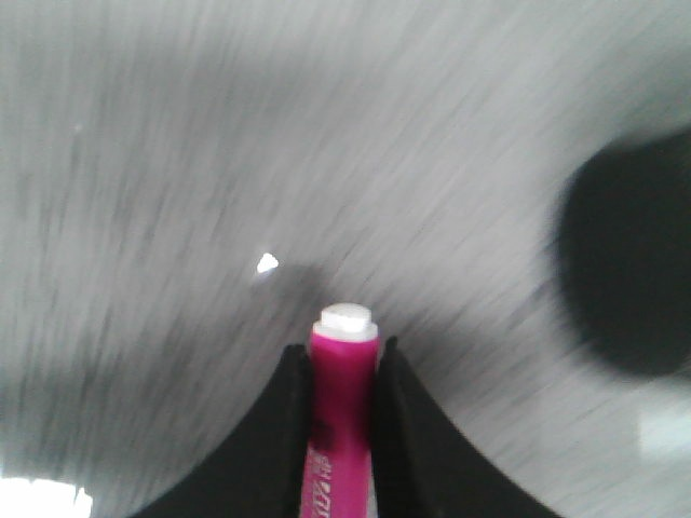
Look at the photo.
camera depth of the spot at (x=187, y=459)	14 centimetres
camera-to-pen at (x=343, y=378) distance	10 centimetres
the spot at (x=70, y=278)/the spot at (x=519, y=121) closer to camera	the spot at (x=70, y=278)
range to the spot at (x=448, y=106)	18 centimetres
